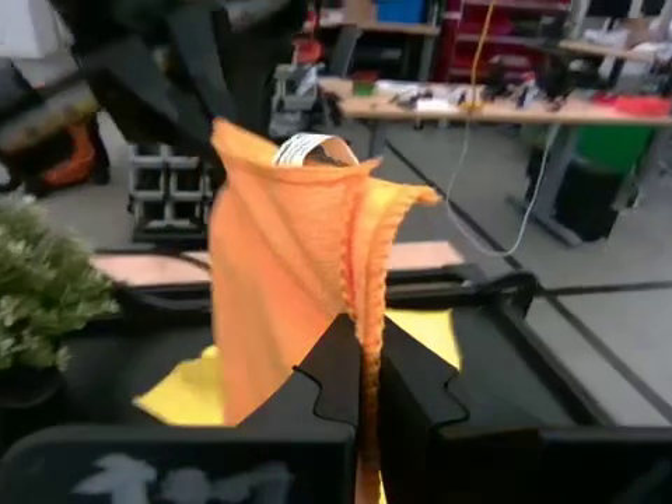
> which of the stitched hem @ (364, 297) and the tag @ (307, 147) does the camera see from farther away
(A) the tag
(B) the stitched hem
(A)
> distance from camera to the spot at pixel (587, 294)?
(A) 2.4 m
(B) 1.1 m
(A)
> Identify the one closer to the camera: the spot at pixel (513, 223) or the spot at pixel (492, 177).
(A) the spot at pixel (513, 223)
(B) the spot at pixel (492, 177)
(A)
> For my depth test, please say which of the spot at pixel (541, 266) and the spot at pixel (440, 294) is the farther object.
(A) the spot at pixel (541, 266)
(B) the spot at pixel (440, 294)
(A)
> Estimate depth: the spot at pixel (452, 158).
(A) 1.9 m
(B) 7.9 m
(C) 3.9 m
(C)
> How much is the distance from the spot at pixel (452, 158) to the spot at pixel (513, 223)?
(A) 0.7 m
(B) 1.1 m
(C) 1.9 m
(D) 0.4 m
(B)
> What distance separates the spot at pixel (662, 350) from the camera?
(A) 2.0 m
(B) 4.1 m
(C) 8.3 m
(A)
